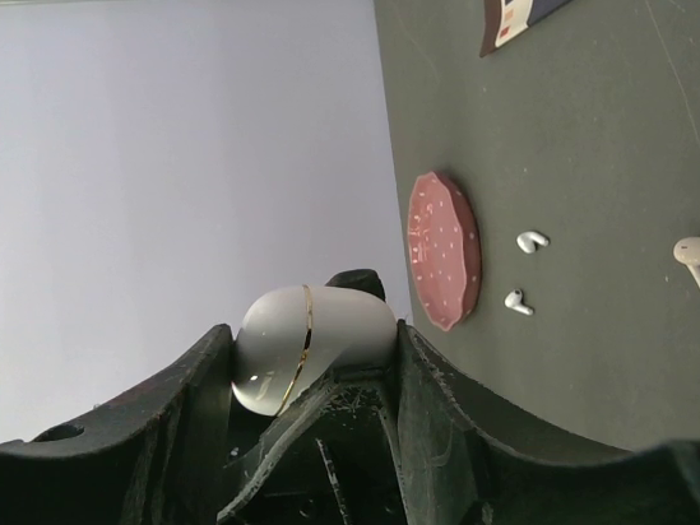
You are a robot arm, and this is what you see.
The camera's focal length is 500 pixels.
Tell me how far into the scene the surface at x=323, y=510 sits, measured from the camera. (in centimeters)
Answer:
17.6
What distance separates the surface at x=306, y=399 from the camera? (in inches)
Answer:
5.1
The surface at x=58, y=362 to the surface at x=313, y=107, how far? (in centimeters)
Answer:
60.3
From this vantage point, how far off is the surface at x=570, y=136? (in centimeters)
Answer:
37.3
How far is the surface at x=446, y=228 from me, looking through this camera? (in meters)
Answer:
0.612
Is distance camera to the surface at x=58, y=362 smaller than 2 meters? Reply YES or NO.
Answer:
YES
